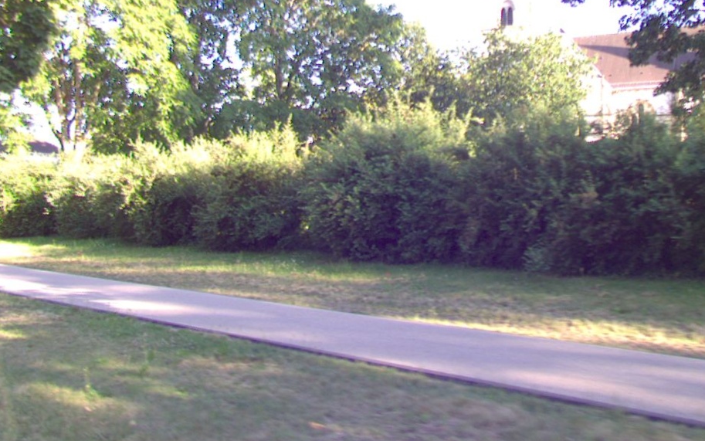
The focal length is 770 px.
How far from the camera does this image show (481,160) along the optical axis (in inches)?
501

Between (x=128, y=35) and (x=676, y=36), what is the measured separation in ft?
100

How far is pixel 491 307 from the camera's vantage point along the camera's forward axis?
28.8ft

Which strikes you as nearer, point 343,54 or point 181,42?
point 181,42

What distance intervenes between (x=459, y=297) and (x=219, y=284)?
420 centimetres

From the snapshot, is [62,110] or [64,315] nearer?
[64,315]

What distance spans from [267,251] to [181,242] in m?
3.04

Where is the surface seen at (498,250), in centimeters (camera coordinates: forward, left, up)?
(1115, -213, -42)

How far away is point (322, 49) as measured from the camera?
2457 inches

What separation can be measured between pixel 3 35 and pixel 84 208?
12.1m

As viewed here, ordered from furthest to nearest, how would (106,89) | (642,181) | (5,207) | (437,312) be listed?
(106,89) → (5,207) → (642,181) → (437,312)

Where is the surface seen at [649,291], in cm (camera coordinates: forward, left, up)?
(869, -340, -79)

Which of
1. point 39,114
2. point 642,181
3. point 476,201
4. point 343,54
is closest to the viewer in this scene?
point 642,181

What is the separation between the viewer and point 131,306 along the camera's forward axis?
32.8 ft

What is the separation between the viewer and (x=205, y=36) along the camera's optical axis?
55.5m

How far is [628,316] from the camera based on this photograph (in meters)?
7.85

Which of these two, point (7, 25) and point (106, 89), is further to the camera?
point (106, 89)

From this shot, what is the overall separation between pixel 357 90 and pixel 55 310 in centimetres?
6155

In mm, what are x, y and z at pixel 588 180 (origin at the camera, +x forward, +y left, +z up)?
(9686, -3020, 497)

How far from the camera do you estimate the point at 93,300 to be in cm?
1052

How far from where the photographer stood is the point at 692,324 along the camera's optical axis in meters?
7.30

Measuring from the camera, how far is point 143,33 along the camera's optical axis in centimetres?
4625

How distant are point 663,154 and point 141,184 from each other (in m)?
12.1
